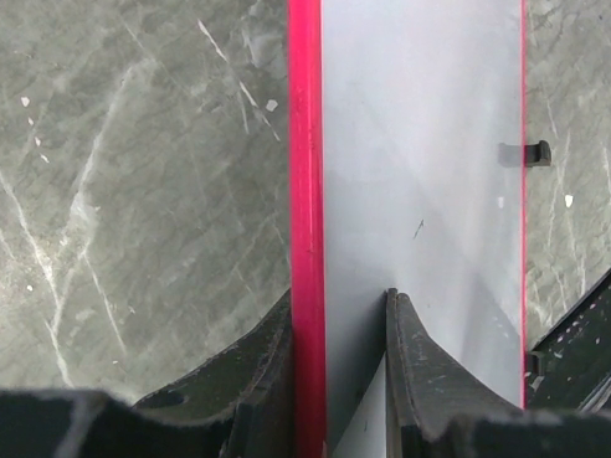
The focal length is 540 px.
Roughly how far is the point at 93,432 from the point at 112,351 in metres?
0.28

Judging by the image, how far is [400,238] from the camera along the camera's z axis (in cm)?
15.0

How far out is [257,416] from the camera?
0.08m

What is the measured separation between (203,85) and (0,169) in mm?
111

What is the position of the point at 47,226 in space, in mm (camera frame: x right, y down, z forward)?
(-131, -1, 294)

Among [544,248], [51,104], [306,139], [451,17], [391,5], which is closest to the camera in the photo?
[306,139]

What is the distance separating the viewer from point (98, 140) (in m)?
0.30

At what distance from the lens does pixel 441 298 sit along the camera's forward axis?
7.00 inches

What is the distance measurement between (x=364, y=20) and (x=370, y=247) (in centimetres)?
5.5

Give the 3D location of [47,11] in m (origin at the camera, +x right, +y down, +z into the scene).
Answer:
(-0.131, -0.111, 0.293)

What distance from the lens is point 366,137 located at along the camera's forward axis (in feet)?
0.43

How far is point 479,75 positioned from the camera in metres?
0.20

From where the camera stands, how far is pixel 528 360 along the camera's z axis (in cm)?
38.7

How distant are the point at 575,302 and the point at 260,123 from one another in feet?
0.93

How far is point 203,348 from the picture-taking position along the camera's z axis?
12.54 inches

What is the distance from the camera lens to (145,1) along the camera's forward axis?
308mm

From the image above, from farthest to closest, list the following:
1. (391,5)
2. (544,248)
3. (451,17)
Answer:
(544,248) → (451,17) → (391,5)

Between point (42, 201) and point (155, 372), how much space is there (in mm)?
109

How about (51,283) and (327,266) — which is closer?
(327,266)

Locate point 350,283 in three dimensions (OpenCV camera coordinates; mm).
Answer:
(11, 13, 127)

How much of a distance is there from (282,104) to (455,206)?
6.81 inches

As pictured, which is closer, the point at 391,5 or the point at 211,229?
the point at 391,5
